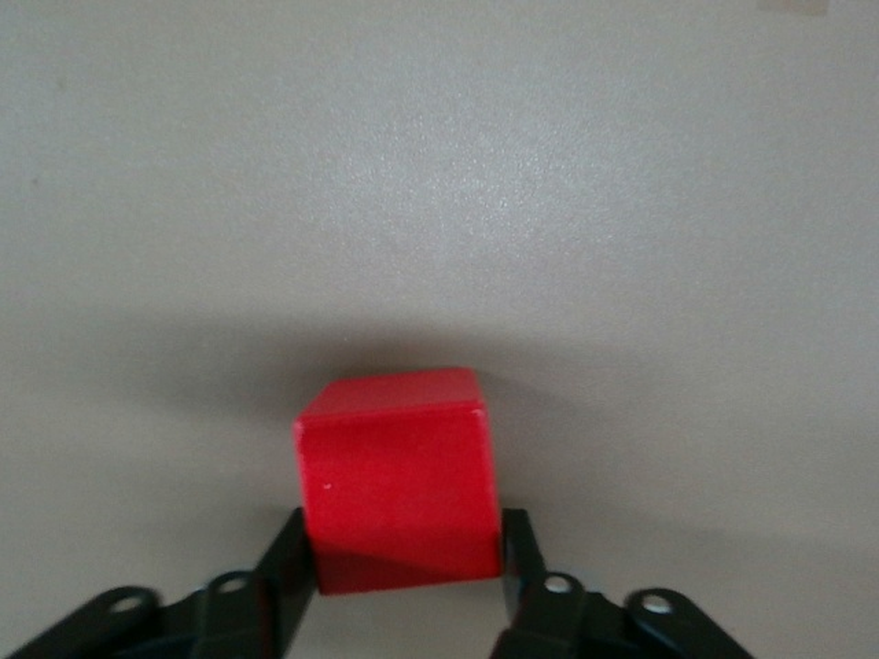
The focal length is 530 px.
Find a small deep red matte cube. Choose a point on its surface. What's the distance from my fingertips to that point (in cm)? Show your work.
Where the fingertips would meet: at (410, 536), depth ≈ 16.4 cm
Small deep red matte cube: at (392, 446), depth ≈ 13.4 cm
Ahead = object depth − fingertip depth = 13.4 − 16.4 = -3.0 cm
Right of the fingertips ≈ -0.3 cm
Down from the fingertips ≈ -3.4 cm
Straight-line distance = √(ahead² + right² + down²) = √((-3.0)² + (-0.3)² + (-3.4)²) = 4.5 cm
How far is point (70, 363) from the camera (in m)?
0.174
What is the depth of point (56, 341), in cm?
17.3
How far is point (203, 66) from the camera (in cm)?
16.2
